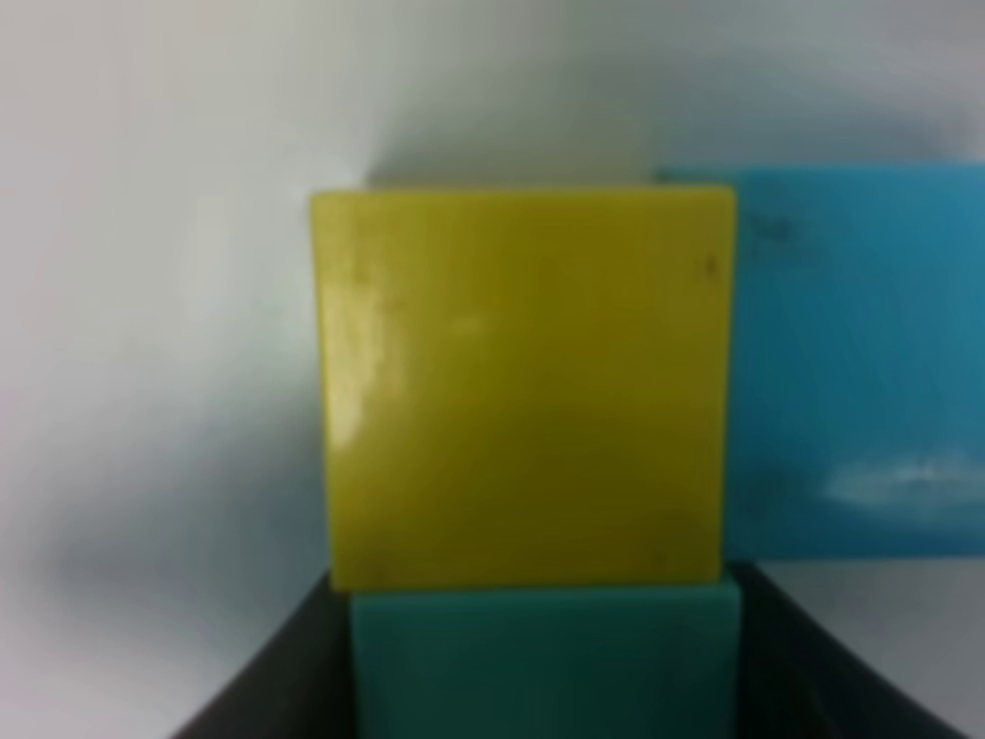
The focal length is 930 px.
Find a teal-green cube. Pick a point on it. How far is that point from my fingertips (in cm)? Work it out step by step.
Where the fingertips would meet: pixel (515, 604), depth: about 12.0 cm
Teal-green cube: pixel (544, 664), depth: about 9.9 cm
Forward = object depth - fingertip depth = 9.9 - 12.0 = -2.1 cm
Right of the fingertips: about 0.3 cm
Down from the fingertips: about 0.1 cm
Distance = sqrt(forward^2 + right^2 + down^2) = sqrt((-2.1)^2 + 0.3^2 + 0.1^2) = 2.1 cm
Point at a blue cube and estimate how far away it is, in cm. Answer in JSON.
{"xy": [854, 362], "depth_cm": 9.4}
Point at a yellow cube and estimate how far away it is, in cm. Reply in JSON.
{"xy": [524, 385], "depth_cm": 9.3}
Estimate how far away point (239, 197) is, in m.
0.124
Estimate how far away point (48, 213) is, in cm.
12.4
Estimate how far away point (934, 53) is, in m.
0.123
